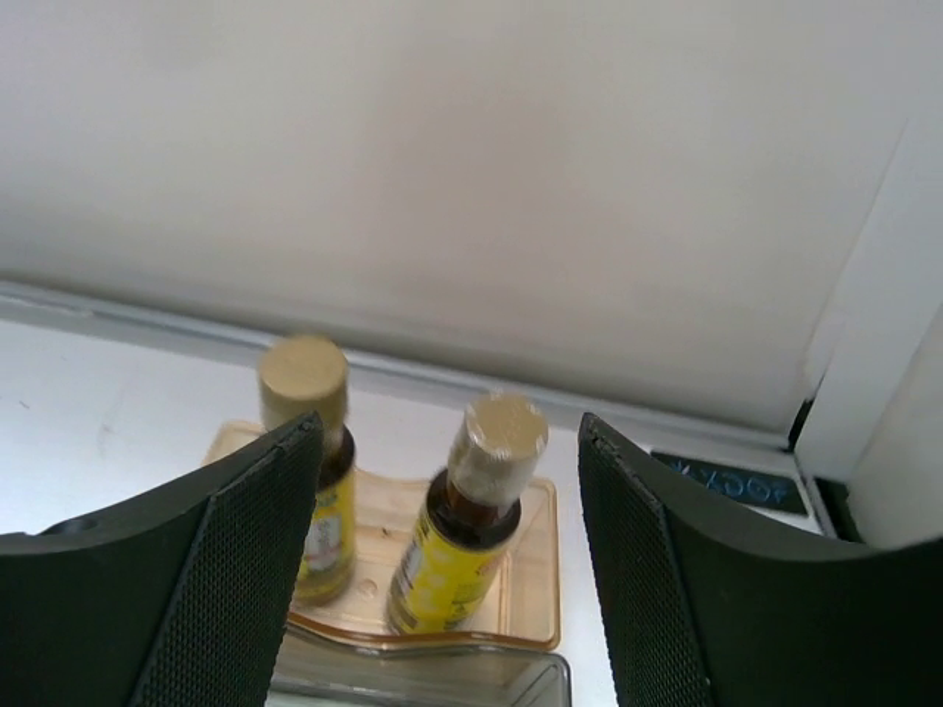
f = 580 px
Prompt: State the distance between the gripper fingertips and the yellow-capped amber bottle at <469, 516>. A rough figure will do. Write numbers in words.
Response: six centimetres

